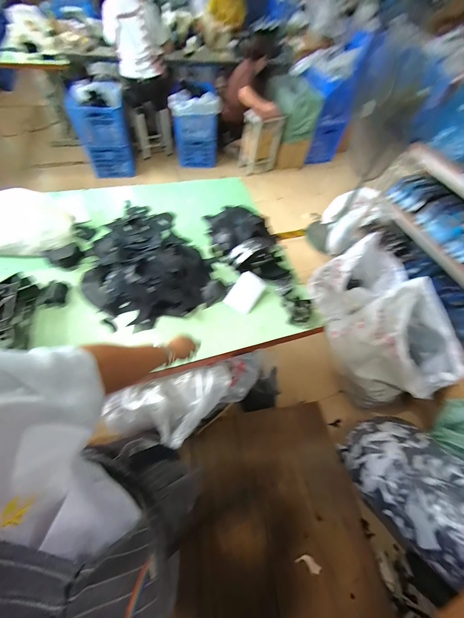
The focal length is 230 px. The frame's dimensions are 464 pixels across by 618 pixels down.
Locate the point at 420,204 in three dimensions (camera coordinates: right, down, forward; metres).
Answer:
(1.084, -0.602, 1.336)

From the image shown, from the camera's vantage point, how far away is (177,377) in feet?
2.599

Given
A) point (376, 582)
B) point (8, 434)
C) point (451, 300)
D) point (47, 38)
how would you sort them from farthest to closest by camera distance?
point (47, 38) > point (451, 300) > point (376, 582) > point (8, 434)

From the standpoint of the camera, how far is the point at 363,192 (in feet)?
6.199

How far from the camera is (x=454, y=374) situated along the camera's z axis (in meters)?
1.206

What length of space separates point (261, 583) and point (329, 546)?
34.3 centimetres

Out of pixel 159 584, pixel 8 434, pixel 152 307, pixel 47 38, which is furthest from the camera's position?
pixel 47 38

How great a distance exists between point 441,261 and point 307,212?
4.601 ft

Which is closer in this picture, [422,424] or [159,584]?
[159,584]

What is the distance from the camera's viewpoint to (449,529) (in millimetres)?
821

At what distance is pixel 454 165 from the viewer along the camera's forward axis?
1.139 m

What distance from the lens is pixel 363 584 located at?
1.017m

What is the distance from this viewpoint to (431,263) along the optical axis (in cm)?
142.9

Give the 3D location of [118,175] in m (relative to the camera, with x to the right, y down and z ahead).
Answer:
(-1.151, -1.353, 2.345)

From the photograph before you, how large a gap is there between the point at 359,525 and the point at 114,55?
3.583 metres

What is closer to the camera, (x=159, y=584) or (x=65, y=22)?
(x=159, y=584)

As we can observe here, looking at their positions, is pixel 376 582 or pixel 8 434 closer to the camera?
pixel 8 434

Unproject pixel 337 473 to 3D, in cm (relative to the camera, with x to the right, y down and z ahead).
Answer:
(55.6, 86.6, 121.7)

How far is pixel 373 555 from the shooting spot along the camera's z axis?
113.8 centimetres

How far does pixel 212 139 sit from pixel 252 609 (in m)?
3.309

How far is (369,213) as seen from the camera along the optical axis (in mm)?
1725

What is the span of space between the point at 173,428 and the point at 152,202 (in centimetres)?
107.0

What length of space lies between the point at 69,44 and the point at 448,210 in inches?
112.08
